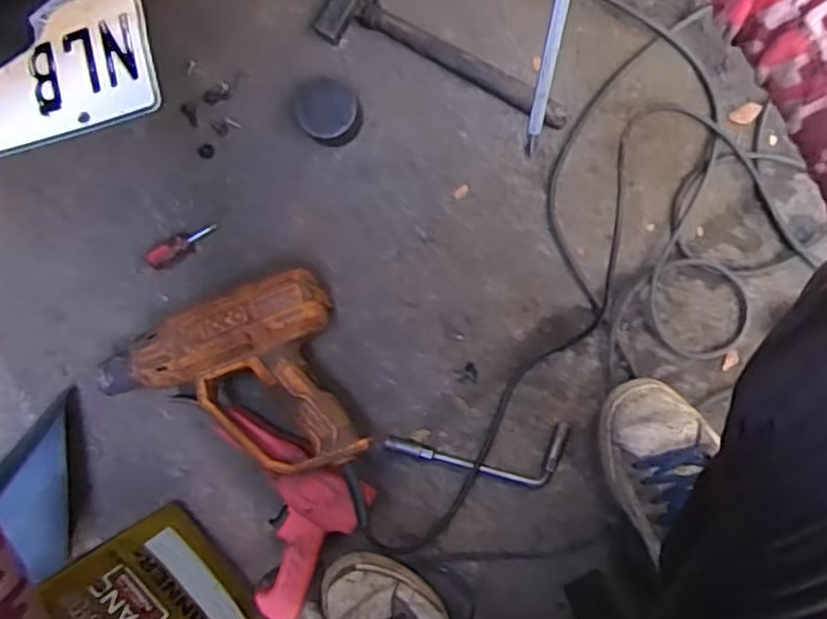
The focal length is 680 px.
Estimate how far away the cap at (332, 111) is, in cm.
66.9
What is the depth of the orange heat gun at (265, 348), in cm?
65.5
